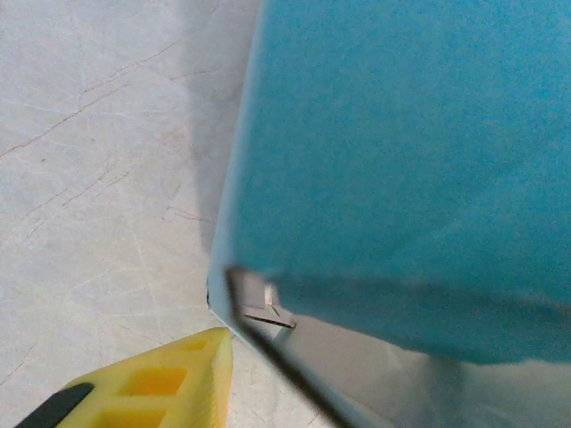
**Question:** From this vantage point, how far off is point (88, 64), in mm? Say it as you would aloud.
**Answer:** one hundred sixty-five millimetres

**Question:** Is point (355, 132) further away from the camera than point (28, 238)? True or false?
**Answer:** true

**Question:** Distance of point (173, 280) from the lens, in mm? Say it as you would aloud.
**Answer:** one hundred forty-six millimetres

**Question:** For this photo, is point (119, 321) or point (84, 97) closer to the camera?
**Answer:** point (119, 321)

**Question:** How far does point (313, 259) lie from the point of view of this shot, in mm? Say it as you would aloud.
**Answer:** one hundred fifty-four millimetres

